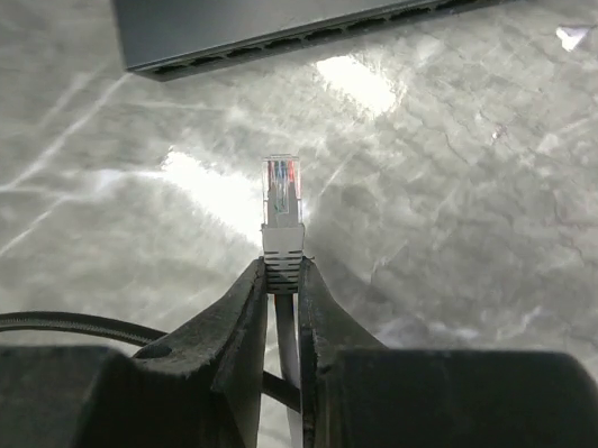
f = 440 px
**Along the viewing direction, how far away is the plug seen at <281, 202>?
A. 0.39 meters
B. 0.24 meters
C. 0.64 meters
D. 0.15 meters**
D.

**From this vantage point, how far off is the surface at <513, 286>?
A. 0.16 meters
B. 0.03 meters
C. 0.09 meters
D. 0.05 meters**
A.

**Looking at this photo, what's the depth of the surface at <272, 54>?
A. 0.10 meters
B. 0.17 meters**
B.

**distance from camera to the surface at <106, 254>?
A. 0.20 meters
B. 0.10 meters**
A.

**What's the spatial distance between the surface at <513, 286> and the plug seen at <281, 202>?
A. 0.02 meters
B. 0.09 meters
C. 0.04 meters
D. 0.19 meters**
B.

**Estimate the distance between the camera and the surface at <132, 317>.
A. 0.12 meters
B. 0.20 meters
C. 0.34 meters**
B.

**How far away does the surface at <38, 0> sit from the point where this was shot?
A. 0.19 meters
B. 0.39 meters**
A.

